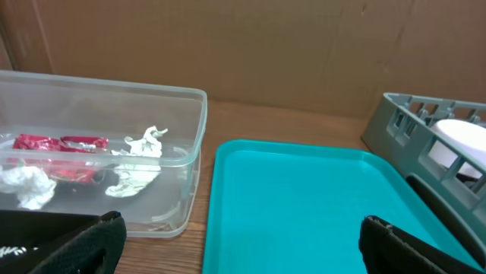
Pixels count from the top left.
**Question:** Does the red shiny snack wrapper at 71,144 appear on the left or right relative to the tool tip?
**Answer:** left

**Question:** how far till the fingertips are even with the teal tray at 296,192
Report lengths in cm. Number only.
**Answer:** 21.7

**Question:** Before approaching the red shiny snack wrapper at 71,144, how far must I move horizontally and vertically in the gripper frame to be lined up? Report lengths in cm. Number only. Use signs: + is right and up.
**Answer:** [-24.0, -8.5]

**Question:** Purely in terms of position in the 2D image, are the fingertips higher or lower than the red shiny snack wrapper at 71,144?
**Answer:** lower

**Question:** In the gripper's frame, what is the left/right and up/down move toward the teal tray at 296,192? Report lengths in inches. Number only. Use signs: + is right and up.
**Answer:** [3.0, -6.2]

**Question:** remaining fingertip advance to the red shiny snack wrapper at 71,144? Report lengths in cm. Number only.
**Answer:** 23.0

